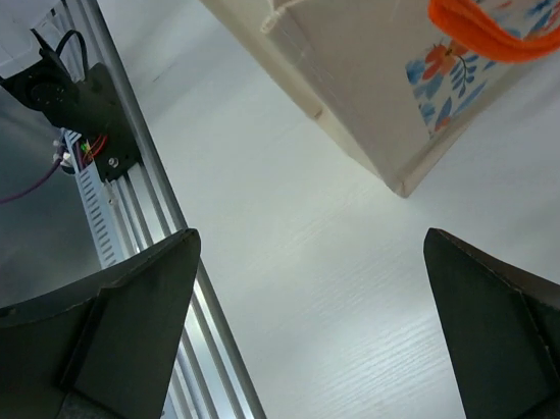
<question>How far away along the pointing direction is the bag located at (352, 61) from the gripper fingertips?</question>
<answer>That'd be 10.3 cm.</answer>
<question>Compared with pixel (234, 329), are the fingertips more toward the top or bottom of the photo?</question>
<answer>The fingertips are closer to the top edge than pixel (234, 329).</answer>
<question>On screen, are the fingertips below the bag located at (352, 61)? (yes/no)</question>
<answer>Yes.</answer>
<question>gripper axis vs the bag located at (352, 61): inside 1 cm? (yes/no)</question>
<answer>No.</answer>
